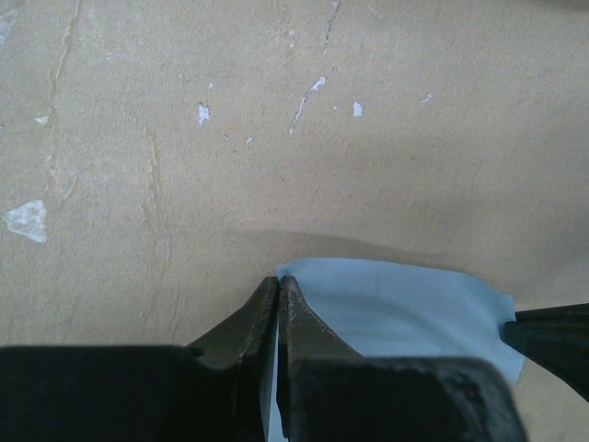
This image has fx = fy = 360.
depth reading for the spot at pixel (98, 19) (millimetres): 145
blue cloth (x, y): (396, 304)
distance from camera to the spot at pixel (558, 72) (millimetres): 190
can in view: no
